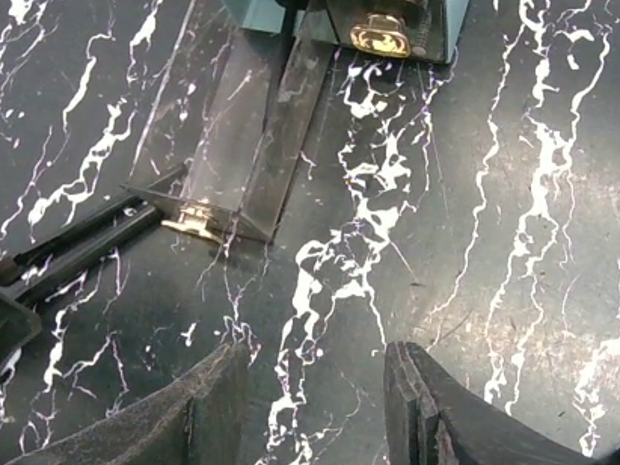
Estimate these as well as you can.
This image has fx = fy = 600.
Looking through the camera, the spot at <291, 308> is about 38.9 centimeters away.
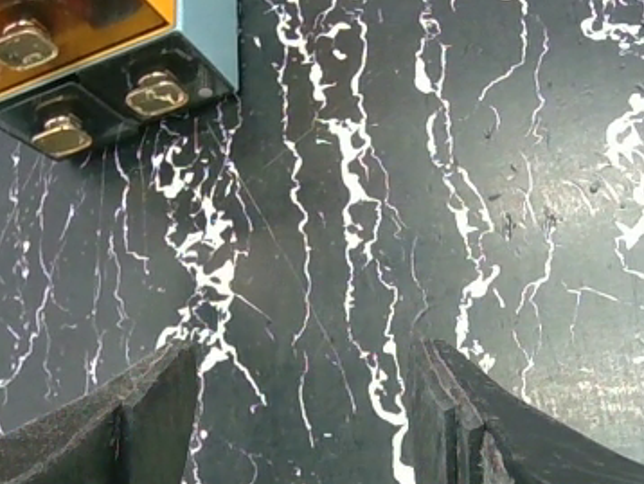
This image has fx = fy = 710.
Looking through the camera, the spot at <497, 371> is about 34.9 centimeters away.
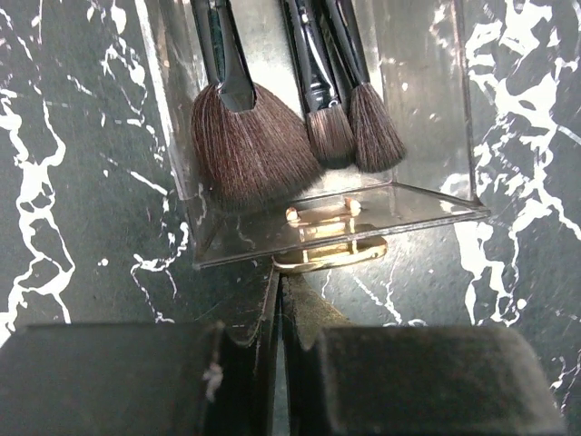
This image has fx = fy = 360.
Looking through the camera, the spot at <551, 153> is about 16.1 centimeters away.
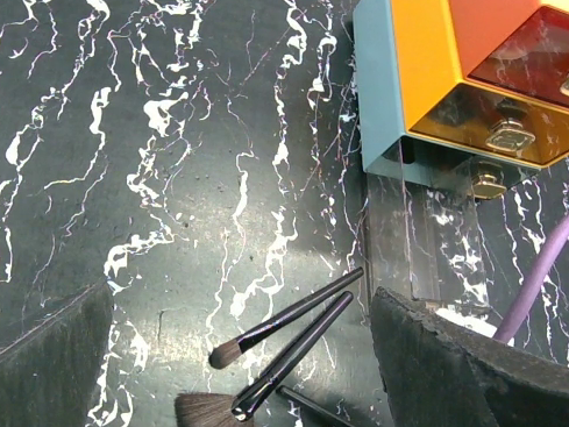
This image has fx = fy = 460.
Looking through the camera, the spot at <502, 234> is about 53.0 centimeters away.
